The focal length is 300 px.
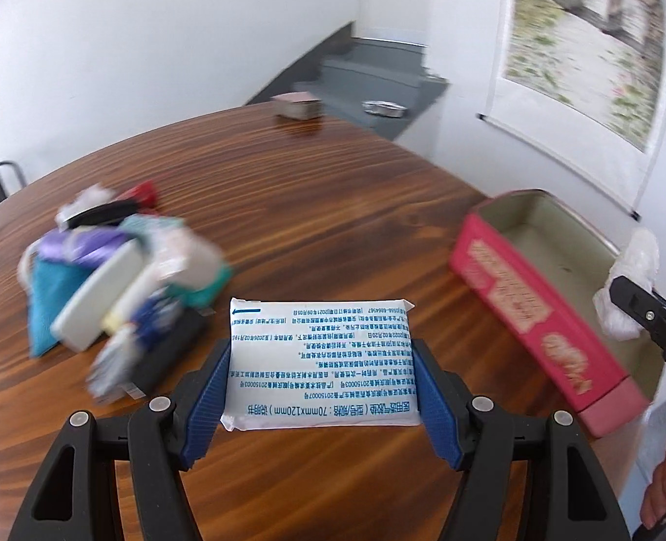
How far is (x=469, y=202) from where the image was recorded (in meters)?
0.371

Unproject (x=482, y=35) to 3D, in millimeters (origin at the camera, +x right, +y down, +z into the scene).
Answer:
(664, -1007, 876)

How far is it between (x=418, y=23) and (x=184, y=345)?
184.6 centimetres

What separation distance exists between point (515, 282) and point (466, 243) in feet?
0.196

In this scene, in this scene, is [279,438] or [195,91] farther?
[195,91]

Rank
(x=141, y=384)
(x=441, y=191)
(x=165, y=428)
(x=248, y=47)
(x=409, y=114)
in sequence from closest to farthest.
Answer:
(x=165, y=428) → (x=141, y=384) → (x=441, y=191) → (x=409, y=114) → (x=248, y=47)

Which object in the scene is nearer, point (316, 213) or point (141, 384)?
point (141, 384)

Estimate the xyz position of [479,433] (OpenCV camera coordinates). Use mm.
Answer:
(39, 42, 63)

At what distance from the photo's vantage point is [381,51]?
1513 mm

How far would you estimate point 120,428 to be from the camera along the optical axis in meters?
0.060

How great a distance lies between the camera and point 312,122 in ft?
1.893

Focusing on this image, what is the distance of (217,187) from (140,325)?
24.5 cm

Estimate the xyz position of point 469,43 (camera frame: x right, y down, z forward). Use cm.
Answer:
(63.3, -101.5, 95.7)

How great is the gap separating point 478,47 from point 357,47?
41.77 inches

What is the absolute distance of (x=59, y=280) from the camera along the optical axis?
191mm

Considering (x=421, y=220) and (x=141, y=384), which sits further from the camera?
(x=421, y=220)

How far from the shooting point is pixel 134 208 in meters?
0.261

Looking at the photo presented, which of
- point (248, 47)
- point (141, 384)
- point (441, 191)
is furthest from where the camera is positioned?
point (248, 47)

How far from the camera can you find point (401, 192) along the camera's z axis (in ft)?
1.229

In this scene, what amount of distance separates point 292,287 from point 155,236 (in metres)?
0.132

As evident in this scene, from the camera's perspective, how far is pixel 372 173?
0.408 metres

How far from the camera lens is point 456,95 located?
46.35 inches

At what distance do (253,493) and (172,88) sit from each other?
1.933 meters
